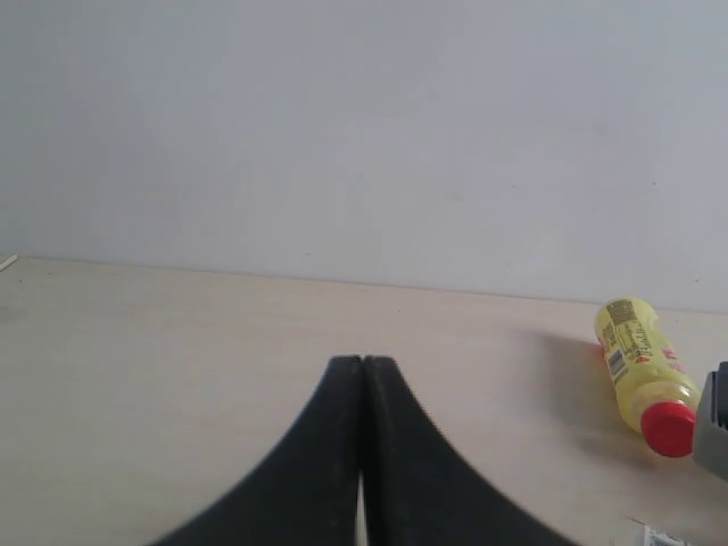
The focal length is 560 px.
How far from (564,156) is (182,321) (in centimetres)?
46.2

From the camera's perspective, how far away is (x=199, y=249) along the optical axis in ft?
2.253

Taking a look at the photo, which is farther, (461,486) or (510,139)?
(510,139)

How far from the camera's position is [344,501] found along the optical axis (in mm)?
68

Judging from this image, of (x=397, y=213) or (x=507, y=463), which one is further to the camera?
(x=397, y=213)

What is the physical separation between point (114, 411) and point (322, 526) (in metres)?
0.442

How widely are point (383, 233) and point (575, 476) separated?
1.133 feet

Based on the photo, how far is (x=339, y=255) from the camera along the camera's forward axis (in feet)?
2.277

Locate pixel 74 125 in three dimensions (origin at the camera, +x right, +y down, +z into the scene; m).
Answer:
(-0.315, -0.134, 0.619)

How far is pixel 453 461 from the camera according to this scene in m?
0.078

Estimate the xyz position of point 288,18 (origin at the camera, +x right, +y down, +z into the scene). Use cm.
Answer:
(-7.5, -23.4, 57.6)

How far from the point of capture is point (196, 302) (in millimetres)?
627

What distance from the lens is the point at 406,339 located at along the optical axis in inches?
23.34

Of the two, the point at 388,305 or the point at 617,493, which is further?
the point at 388,305

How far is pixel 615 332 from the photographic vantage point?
550mm

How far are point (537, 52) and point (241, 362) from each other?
1.440ft

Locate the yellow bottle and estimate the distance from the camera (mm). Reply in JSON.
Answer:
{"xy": [636, 364], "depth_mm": 487}

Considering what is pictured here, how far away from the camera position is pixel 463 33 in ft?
1.925
